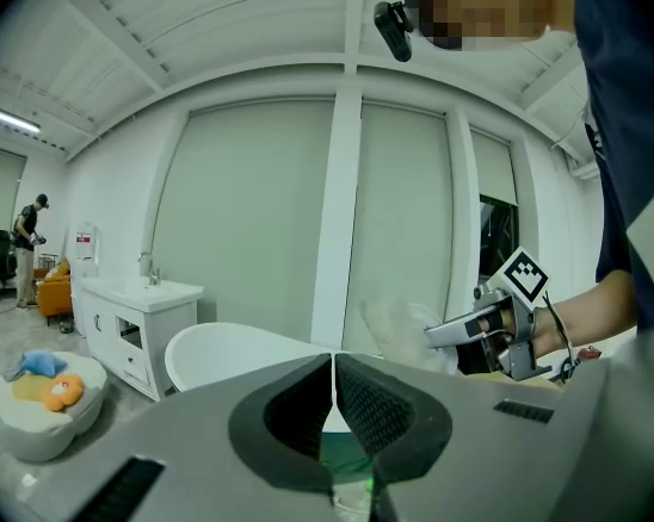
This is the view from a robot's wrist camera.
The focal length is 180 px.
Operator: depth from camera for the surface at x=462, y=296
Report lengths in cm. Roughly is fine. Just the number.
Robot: 105
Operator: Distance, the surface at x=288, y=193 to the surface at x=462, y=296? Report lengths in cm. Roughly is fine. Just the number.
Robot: 144
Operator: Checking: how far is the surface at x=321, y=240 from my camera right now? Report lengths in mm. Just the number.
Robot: 1117
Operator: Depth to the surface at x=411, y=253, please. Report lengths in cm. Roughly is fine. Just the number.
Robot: 120
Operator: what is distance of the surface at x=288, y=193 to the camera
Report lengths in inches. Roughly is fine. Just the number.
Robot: 50
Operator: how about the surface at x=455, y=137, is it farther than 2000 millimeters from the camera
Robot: Nope.
